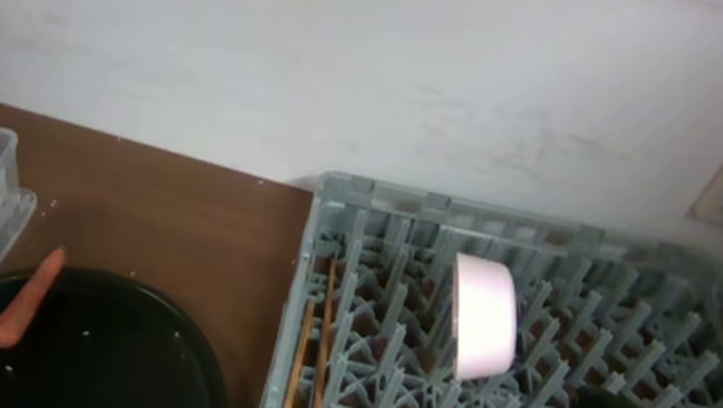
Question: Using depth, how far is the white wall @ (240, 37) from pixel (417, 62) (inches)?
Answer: Around 8.9in.

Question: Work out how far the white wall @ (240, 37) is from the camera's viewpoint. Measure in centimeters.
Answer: Estimated at 73.8cm.

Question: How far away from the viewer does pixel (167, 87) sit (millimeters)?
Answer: 803mm, roughly.

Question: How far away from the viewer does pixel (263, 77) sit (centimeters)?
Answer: Approximately 76.6cm.

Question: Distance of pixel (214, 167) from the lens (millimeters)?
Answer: Around 864mm.

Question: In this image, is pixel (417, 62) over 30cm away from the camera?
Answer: Yes.

